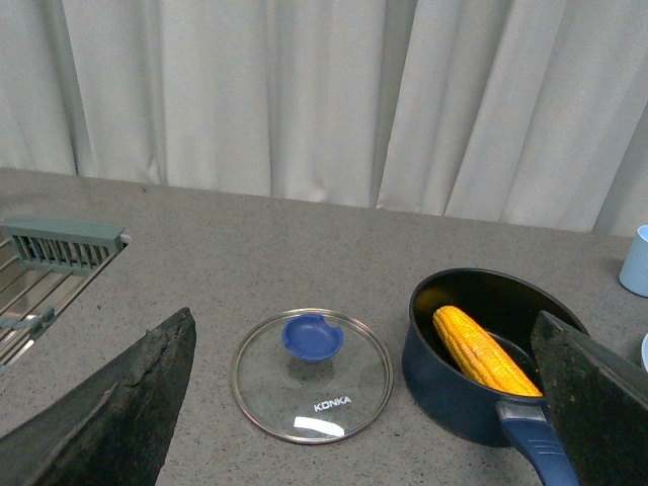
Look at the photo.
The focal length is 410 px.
right of the claw: the dark navy round saucepan? True or false? true
What is the separation between the fingertips and the yellow-orange corn cob? approx. 31.5 cm
How far above or below the gripper's pointing line does the dark navy round saucepan sit in the in-hand camera? down: 22.6 cm
What's the forward offset of the dark navy round saucepan from the fingertips along the tool axis? approx. 14.5 cm
